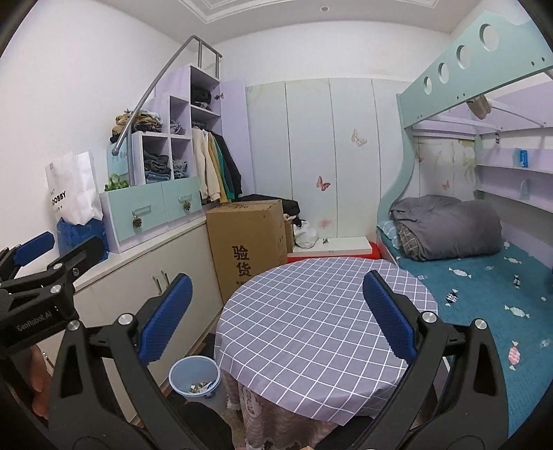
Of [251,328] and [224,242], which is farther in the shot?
[224,242]

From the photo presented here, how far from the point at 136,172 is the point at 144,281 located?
0.565 metres

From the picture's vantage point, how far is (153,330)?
66mm

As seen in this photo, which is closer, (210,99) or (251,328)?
(251,328)

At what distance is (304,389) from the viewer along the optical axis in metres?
0.259

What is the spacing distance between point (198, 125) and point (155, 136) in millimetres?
752

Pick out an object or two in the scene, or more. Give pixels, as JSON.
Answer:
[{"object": "bed", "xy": [484, 287]}]

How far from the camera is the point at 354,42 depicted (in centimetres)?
144.6

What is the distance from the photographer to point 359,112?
1.607 meters

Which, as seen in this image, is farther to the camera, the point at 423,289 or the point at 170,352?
the point at 170,352

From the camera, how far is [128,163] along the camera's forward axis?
89.0cm

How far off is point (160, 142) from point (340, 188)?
1458mm

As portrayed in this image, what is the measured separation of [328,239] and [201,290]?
1.152 m

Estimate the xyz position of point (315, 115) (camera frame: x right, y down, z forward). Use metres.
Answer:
(0.327, -0.854, 1.702)

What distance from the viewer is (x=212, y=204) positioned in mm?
1607

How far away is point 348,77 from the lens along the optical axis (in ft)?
5.109

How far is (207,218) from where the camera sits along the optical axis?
1318 mm

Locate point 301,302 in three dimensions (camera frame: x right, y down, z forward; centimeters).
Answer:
(6.2, 23.3, 52.6)
